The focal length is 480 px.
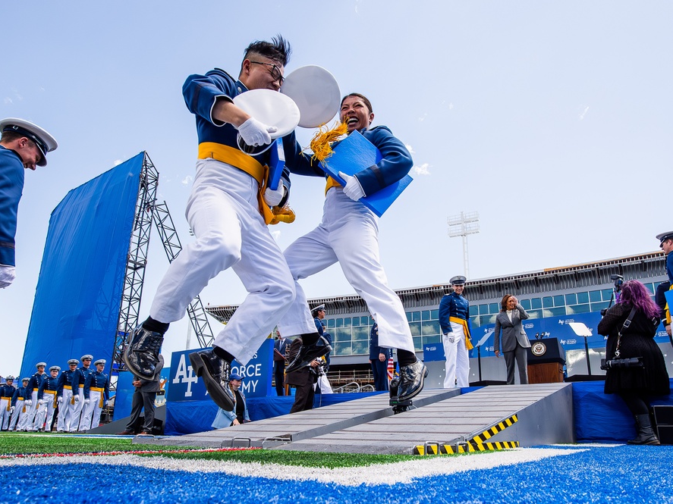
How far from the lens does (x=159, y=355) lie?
2.45m

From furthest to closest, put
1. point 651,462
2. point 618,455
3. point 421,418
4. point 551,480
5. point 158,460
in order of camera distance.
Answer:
point 421,418 > point 618,455 > point 651,462 > point 158,460 > point 551,480

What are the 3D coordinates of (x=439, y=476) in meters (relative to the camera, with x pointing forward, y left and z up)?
(1.48, -0.32, -0.69)

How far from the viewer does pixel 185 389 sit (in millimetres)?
9110

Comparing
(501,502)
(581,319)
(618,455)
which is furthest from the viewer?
(581,319)

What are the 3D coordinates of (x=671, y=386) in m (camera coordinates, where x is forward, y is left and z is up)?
(4.97, -3.40, -1.37)

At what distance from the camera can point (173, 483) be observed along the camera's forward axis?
1221 mm

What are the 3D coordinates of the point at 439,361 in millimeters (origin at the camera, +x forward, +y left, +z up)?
(33010, -7014, -7490)

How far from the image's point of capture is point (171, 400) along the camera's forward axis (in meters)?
9.31

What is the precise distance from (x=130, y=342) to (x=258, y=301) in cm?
73

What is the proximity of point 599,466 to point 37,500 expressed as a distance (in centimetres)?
196

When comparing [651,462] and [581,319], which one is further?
[581,319]

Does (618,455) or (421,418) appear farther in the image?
(421,418)

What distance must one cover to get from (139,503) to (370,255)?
8.72ft

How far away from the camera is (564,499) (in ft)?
3.64

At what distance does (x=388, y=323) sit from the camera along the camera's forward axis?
11.2ft

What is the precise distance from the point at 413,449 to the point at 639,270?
47556mm

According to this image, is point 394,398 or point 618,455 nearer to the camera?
point 618,455

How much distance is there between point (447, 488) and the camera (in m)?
1.22

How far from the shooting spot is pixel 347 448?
261 centimetres

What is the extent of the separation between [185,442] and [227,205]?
1.77m

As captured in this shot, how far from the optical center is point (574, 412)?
529 centimetres

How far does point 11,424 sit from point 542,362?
1607 centimetres
